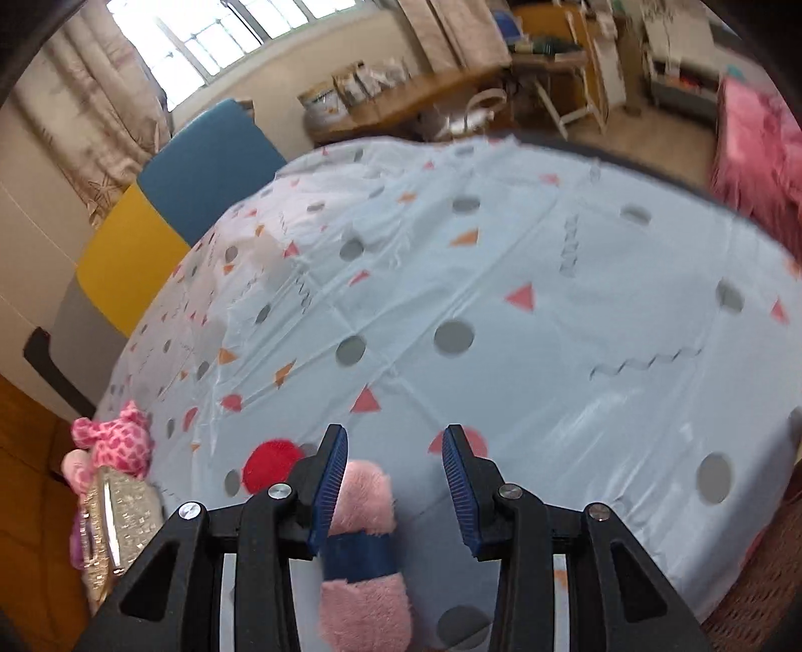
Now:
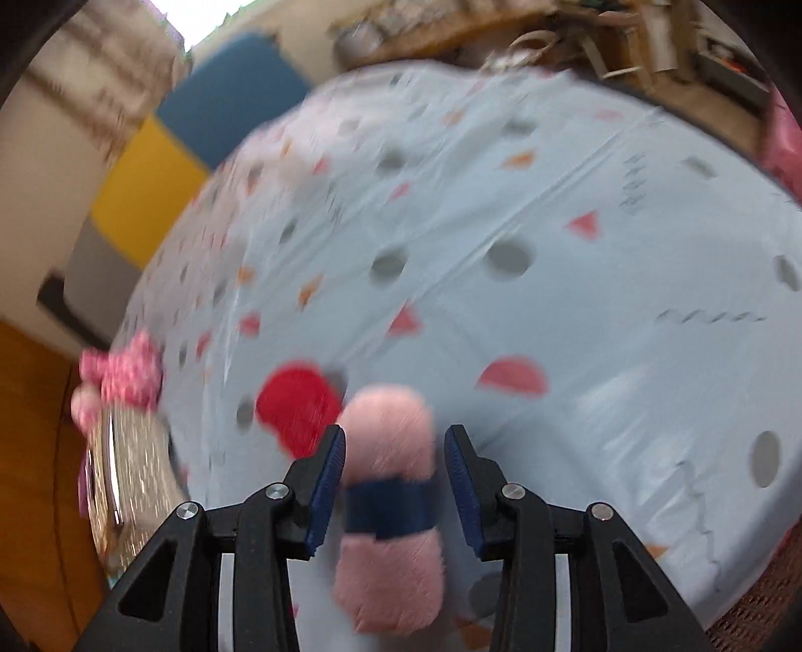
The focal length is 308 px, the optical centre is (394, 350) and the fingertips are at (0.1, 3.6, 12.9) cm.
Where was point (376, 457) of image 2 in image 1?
[345, 514]
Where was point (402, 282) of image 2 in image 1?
[364, 364]
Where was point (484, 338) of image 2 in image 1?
[435, 410]
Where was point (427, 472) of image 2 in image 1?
[389, 526]
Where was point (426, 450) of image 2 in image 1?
[387, 508]
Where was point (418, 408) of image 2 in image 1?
[378, 473]
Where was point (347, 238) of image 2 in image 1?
[315, 322]
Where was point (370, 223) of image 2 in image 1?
[335, 308]
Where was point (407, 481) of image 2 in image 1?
[372, 533]
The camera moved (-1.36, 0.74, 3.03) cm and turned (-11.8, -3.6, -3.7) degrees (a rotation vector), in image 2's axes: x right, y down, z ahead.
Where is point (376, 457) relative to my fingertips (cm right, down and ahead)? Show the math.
Same point in image 1: (345, 514)
Lens distortion: too large to triangulate
Depth by eye ≈ 13.5 cm
Right of the camera ≈ -0.8 cm
Down from the camera ≈ 4.9 cm
Offset = (right, down, depth) - fingertips = (-0.8, 4.9, 13.5) - (0.1, 3.6, 12.9) = (-0.9, 1.3, 0.6) cm
Is that point where the fingertips would close? maybe
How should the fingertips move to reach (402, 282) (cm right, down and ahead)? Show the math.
Same point in image 1: (364, 364)
Lens distortion: small
Corrected for the turn = (364, 364) rotated by (11.8, 3.6, 3.7) degrees = (384, 299)
Shift in x = 384 - 402 = -18 px
Pixels from centre = 384 - 394 = -10 px
Depth = (focal length × move right - pixels from centre × move ahead) / shift = (308 × (-1.36) - (-10) × 3.03) / (-18) = (-418.88 - (-30.3)) / (-18) = -388.58 / (-18) = 21.6 cm
Right of the camera = (x - centre x) × depth / focal length = (402 - 394) × 21.6 / 308 = 0.6 cm
Down from the camera = (y - centre y) × depth / focal length = (282 - 350) × 21.6 / 308 = -4.8 cm
Offset = (right, down, depth) - fingertips = (0.6, -4.8, 21.6) - (0.1, 3.6, 12.9) = (0.5, -8.4, 8.7) cm
Is that point where the fingertips would close? no
